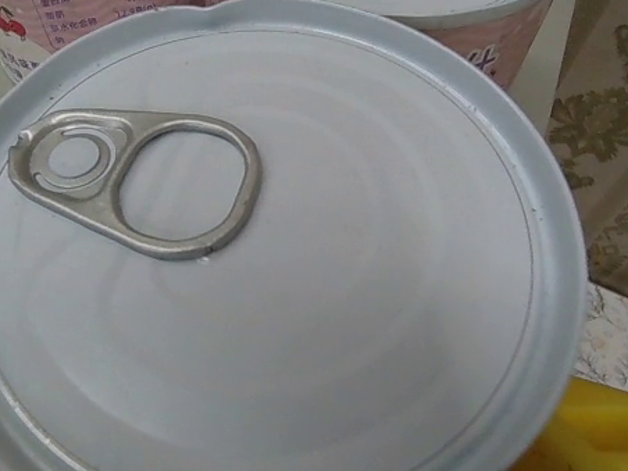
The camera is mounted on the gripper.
Query: If this photo were printed as a transparency, would the silver pull-tab lid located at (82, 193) appear on the right or left when viewed face-down?
A. right
B. left
Result: A.
Query: With the least rotation, the arm should get the silver pull-tab lid off the edge of the image. Should the camera yaw left or right?
A. left
B. right
Result: B.
